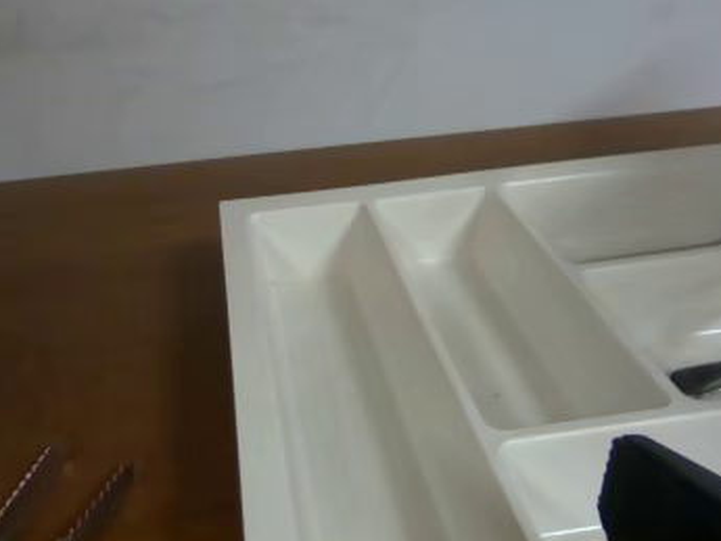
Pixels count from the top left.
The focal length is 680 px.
Does the spot at (387, 63) lie farther from the camera than the spot at (122, 527)? Return a boolean. True
Please tell me the depth of the spot at (646, 264) as seen from the camera. About 37.5cm
Would you say the spot at (613, 306) or the spot at (61, 61) is farther from the camera? The spot at (61, 61)
Say the depth of the spot at (715, 297). About 39.1cm
Depth of the spot at (435, 40) from the viewer? About 59.8cm
How distant is the spot at (61, 61) from the spot at (122, 527)? About 40.9cm
